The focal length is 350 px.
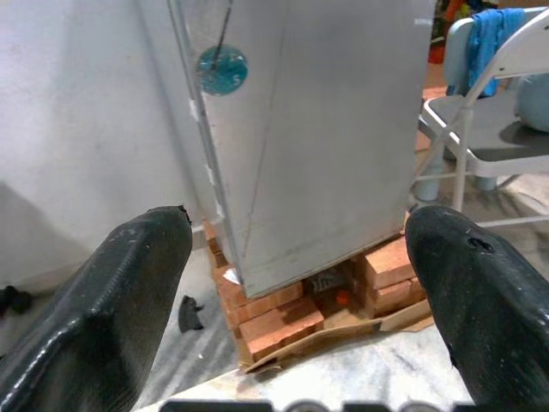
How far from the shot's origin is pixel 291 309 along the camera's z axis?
914 millimetres

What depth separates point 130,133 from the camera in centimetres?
97.1

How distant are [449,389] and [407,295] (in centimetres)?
22.1

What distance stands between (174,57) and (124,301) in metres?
0.525

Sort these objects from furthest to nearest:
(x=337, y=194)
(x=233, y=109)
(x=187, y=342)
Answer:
(x=187, y=342) → (x=337, y=194) → (x=233, y=109)

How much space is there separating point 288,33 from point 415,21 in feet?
0.827

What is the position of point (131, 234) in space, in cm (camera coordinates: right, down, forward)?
(-3.1, 0.6, 7.5)

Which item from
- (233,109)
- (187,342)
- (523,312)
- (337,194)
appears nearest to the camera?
(523,312)

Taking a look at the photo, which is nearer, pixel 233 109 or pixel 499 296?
pixel 499 296

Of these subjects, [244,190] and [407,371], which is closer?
[244,190]

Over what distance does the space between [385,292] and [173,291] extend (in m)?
0.848

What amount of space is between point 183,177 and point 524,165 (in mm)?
922

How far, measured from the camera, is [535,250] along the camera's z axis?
107.8 centimetres

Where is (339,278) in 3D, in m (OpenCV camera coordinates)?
(0.186, 0.217, 1.034)

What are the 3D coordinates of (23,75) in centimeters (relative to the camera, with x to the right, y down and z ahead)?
(-60.0, -30.7, 83.2)

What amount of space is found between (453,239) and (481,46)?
113.4cm

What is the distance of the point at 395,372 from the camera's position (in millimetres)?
825

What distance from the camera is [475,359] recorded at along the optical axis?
71mm

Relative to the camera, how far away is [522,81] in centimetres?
80.9

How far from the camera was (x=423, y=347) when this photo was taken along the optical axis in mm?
867

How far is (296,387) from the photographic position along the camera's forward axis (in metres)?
0.821

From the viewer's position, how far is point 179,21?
1.469ft

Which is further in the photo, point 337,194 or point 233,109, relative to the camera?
point 337,194
